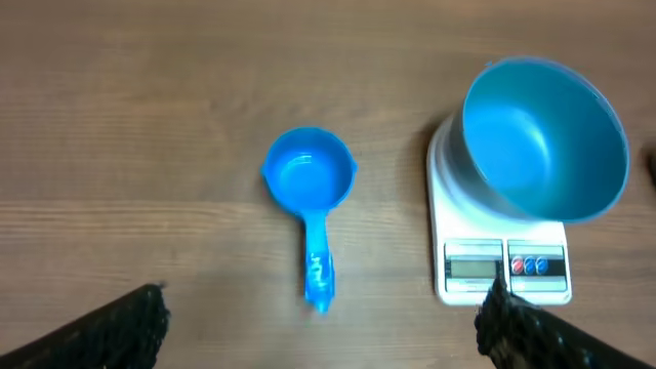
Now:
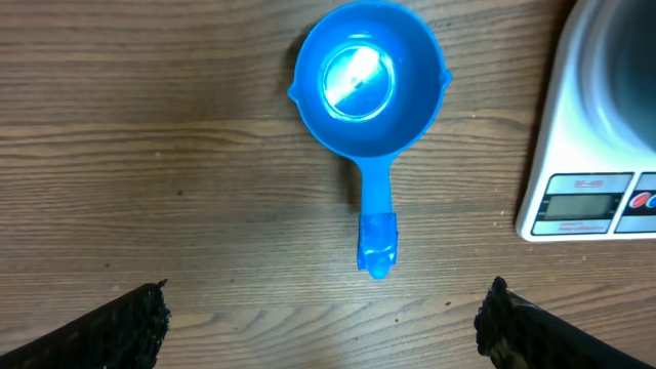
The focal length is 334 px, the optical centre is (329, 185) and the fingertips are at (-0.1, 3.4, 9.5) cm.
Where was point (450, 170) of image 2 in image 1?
[376, 242]
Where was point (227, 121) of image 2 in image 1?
[220, 203]
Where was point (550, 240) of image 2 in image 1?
[464, 298]
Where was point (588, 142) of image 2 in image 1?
[462, 217]
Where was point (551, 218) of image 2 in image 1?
[457, 276]
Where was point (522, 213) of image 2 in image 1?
[436, 275]
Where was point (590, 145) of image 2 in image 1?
[464, 218]
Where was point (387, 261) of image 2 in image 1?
[328, 293]
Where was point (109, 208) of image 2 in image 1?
[117, 263]
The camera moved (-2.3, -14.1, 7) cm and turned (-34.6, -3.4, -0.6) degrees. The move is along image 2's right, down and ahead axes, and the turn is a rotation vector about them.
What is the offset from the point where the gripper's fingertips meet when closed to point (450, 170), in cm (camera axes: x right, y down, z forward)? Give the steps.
In image 1: (376, 242)
Lens distortion: small
With the camera's turn undone = (376, 242) rotated by (34.6, 3.4, 0.6) degrees = (403, 30)
Disparity in y = 30 - 170 = -140 px
Pixels from centre = 30 - 185 = -155 px
Depth = (focal length × move down - pixels from centre × move ahead) / disparity = (334 × (-14.1) - (-155) × 7) / (-140) = (-4709.4 - (-1085)) / (-140) = -3624.4 / (-140) = 25.9 cm
Right of the camera = (x - centre x) × depth / focal length = (450 - 329) × 25.9 / 334 = 9.4 cm
Down from the camera = (y - centre y) × depth / focal length = (170 - 185) × 25.9 / 334 = -1.2 cm
Offset = (right, down, depth) - fingertips = (9.4, -1.2, 25.9) - (-0.1, 3.4, 9.5) = (9.5, -4.6, 16.4) cm
Would closing now pinch that exact spot? no
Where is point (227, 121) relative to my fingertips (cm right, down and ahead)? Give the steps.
In image 1: (220, 203)
Lens distortion: small
With the camera's turn undone = (220, 203) rotated by (34.6, 3.4, 0.6) degrees = (227, -19)
Disparity in y = -19 - 121 = -140 px
Pixels from centre = -19 - 185 = -204 px
Depth = (focal length × move down - pixels from centre × move ahead) / disparity = (334 × (-14.1) - (-204) × 7) / (-140) = (-4709.4 - (-1428)) / (-140) = -3281.4 / (-140) = 23.4 cm
Right of the camera = (x - centre x) × depth / focal length = (227 - 329) × 23.4 / 334 = -7.1 cm
Down from the camera = (y - centre y) × depth / focal length = (121 - 185) × 23.4 / 334 = -4.5 cm
Offset = (right, down, depth) - fingertips = (-7.1, -4.5, 23.4) - (-0.1, 3.4, 9.5) = (-7.0, -7.9, 13.9) cm
Would closing now pinch that exact spot? no
